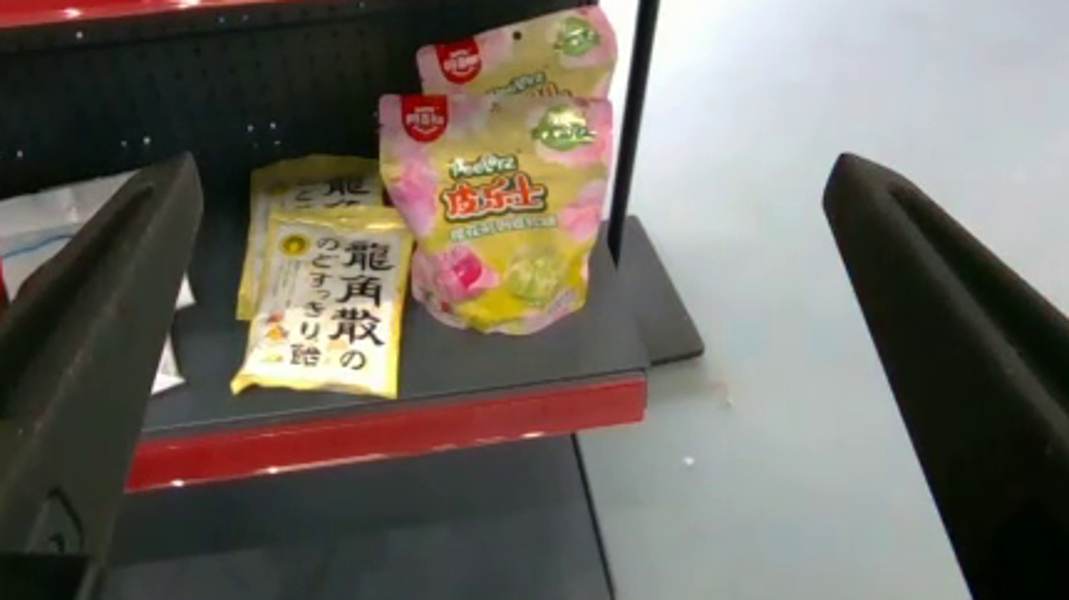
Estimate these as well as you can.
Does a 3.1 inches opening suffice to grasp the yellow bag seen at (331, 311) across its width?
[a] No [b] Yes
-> a
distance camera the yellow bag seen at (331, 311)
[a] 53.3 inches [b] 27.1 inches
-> b
